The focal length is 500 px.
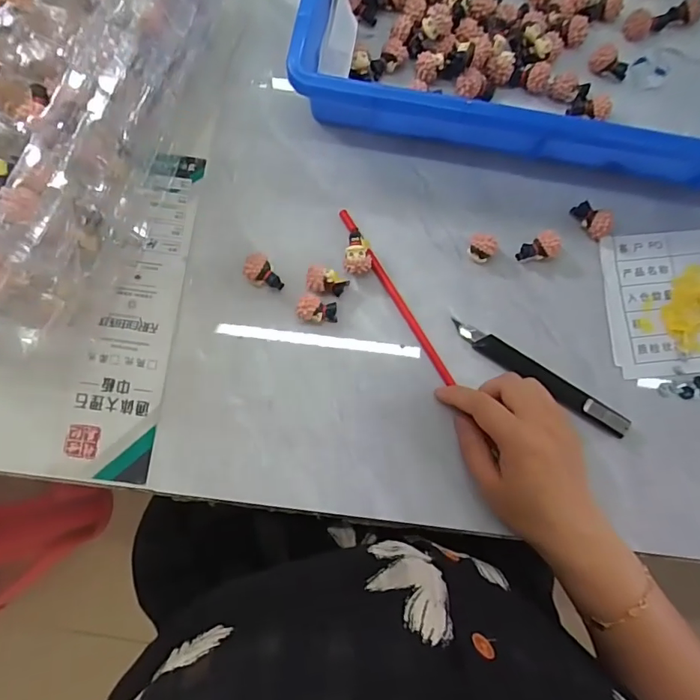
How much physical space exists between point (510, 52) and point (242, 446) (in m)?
0.362

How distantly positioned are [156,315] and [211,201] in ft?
0.318

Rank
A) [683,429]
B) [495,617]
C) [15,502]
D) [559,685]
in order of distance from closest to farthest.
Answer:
[559,685] < [495,617] < [683,429] < [15,502]

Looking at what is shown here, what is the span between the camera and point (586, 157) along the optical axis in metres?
0.371

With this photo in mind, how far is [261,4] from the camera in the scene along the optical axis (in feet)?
1.342

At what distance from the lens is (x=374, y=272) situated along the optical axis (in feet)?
1.223

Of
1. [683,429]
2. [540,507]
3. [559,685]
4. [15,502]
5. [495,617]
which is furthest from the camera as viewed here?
[15,502]

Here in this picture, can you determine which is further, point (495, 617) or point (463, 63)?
point (463, 63)

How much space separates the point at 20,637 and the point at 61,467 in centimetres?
87.9

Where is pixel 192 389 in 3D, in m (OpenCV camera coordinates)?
(-0.114, 0.028, 0.359)

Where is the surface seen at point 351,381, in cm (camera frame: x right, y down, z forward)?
(0.1, 2.3, 35.9)

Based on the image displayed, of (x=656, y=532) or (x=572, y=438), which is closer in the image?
(x=572, y=438)

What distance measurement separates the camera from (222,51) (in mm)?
396

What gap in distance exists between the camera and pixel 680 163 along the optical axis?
36.3 cm

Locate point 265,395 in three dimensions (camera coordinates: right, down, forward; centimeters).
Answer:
(-6.1, 3.3, 35.9)

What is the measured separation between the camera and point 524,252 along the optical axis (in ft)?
1.212

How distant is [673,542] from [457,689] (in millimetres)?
228

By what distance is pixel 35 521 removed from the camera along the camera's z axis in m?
1.032

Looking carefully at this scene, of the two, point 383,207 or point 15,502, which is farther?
point 15,502

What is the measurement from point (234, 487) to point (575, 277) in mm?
296

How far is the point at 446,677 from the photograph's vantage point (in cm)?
22.1

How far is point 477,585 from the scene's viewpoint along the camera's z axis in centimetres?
29.0

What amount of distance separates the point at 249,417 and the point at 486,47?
12.99 inches
